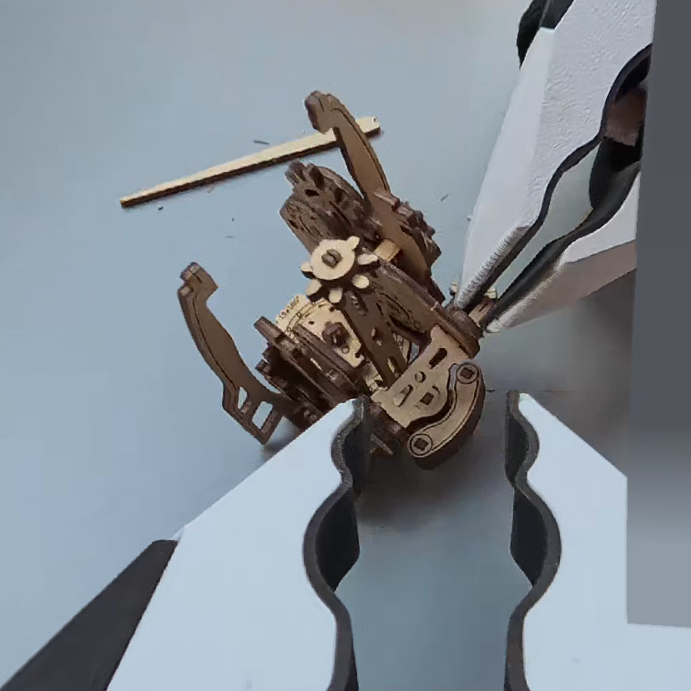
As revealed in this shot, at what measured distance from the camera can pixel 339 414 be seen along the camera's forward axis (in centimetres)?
12.5

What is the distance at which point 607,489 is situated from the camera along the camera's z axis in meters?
0.10

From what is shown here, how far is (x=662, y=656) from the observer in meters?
0.07

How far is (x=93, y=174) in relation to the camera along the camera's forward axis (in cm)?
28.6

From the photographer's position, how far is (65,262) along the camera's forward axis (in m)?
0.26

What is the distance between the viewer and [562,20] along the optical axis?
0.16 meters

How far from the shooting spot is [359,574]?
18.3 cm
